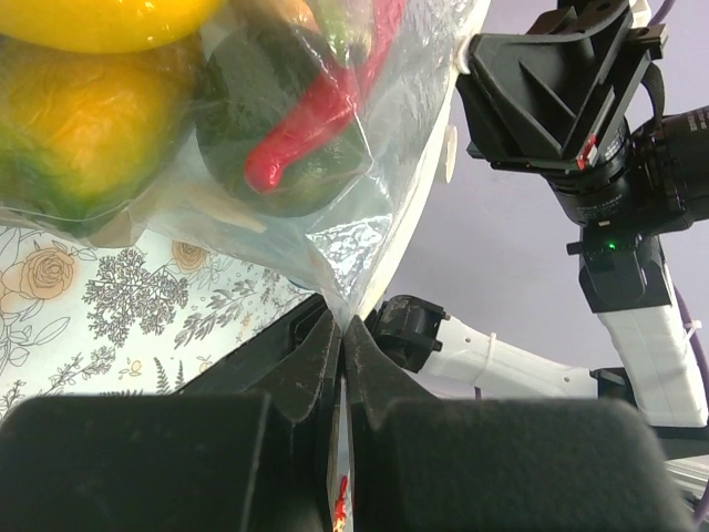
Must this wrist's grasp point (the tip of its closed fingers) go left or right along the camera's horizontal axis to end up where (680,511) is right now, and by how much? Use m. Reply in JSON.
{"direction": "right", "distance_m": 0.024}

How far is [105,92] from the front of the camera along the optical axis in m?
0.110

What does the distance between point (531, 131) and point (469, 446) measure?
0.225 metres

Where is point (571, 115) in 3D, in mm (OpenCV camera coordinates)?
(119, -82, 228)

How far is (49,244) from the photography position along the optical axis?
212 millimetres

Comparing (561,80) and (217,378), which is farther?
(217,378)

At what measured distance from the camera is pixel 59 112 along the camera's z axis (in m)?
0.105

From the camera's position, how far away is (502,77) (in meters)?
0.207

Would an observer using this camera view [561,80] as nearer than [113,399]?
No

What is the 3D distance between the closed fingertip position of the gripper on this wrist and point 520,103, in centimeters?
15.3

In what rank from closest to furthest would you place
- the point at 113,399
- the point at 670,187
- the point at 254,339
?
the point at 113,399 < the point at 670,187 < the point at 254,339

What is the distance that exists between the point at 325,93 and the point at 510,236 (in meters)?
0.694

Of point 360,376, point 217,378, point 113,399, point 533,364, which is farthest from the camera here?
point 533,364

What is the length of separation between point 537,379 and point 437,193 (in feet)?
1.280

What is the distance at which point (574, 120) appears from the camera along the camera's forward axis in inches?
9.00

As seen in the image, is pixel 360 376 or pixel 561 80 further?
pixel 561 80

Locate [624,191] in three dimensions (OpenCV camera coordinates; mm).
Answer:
(190, -54, 294)

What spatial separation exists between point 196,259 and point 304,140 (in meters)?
0.218

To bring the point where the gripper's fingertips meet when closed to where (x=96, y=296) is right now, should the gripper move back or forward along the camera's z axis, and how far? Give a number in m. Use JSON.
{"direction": "forward", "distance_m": 0.093}

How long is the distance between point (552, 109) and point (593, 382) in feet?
1.240

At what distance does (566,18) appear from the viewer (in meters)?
0.249

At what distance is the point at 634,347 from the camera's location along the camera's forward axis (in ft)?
1.281

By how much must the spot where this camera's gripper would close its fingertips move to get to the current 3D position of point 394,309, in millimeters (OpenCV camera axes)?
(61, 30, 380)

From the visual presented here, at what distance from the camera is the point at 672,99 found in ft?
2.001

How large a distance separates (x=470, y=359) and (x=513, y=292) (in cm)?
32.7

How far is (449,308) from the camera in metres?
0.830

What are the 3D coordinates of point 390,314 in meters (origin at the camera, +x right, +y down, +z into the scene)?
(0.054, 0.053, 0.530)
